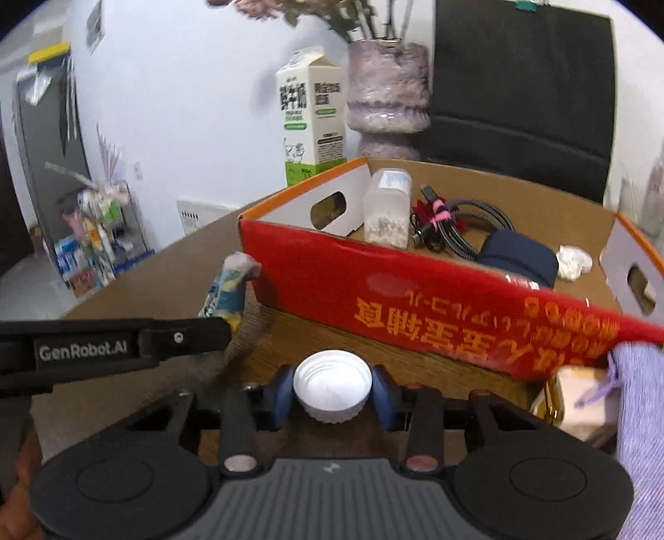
**I want to know how far the spot at (x=334, y=305) is from the camera. In centimetres, please.**
19.7 cm

**Is the spot at (x=81, y=225) more remote from the camera than the spot at (x=147, y=76)? Write 1 for yes and 0 for no.**
1

**Depth estimate for the spot at (x=204, y=368), please. In centimetres, please.**
18.7 cm

**Tell me the distance from the viewpoint to the spot at (x=258, y=282). In centimetres, please.**
22.0 cm

**Is the spot at (x=216, y=454) more in the foreground than the spot at (x=465, y=180)? Write 1 for yes and 0 for no.**
1

